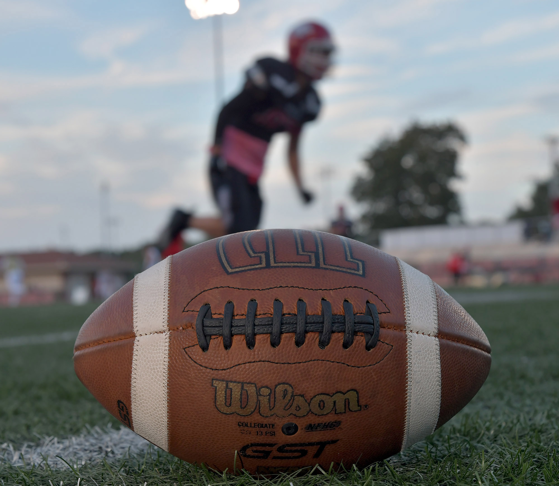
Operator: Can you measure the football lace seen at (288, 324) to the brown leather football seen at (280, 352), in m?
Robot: 0.019 meters.
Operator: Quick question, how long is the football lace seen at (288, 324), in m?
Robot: 0.116 meters.
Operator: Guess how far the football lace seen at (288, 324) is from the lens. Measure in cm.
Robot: 55.8 centimeters.
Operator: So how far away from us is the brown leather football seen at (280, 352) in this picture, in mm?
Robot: 556 millimeters.
